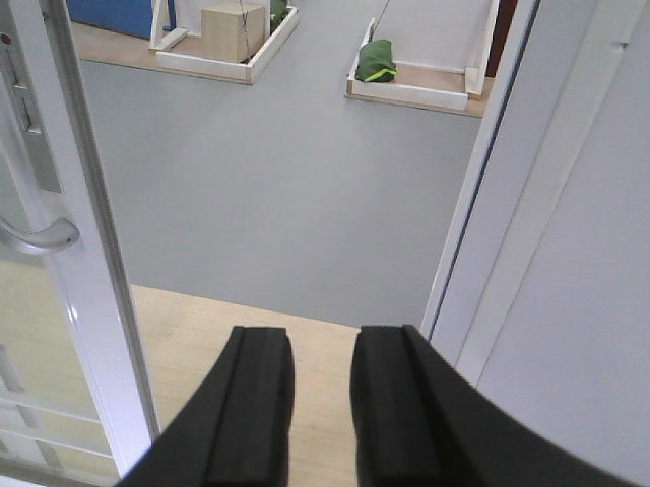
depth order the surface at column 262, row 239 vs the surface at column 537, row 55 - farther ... the surface at column 262, row 239
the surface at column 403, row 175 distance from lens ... 6.8 ft
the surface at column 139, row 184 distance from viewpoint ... 6.1 ft
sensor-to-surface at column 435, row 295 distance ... 1.5 ft
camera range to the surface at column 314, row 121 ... 7.8 ft
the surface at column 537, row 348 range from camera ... 1.6 ft
